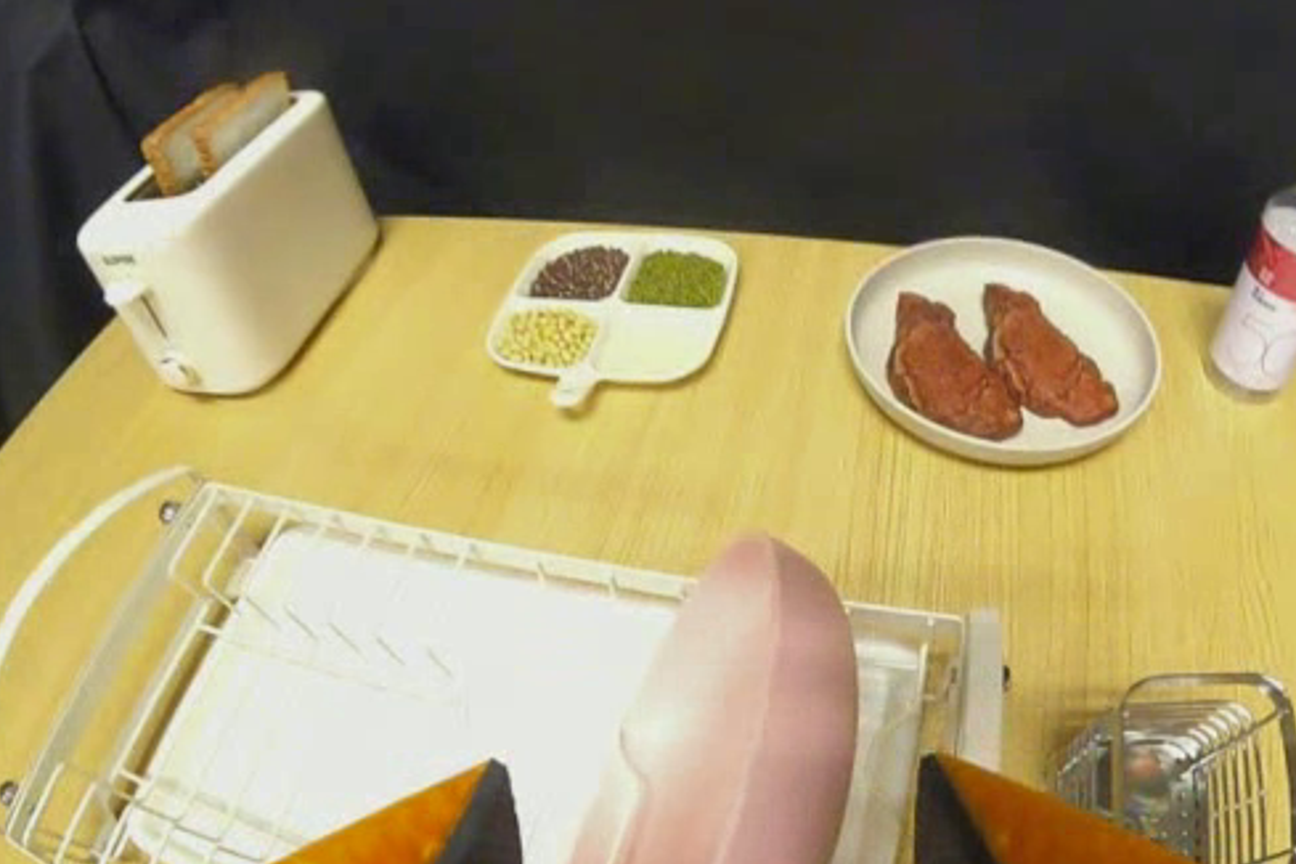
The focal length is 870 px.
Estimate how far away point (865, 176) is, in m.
0.610
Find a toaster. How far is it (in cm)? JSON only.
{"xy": [234, 247], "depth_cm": 46.7}
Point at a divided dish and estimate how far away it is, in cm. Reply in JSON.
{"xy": [613, 306], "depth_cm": 54.0}
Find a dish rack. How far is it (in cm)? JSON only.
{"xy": [234, 682], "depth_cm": 37.9}
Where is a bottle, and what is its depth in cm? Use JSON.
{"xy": [1284, 271], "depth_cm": 38.8}
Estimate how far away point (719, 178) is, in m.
0.650
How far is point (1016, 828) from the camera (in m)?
0.111
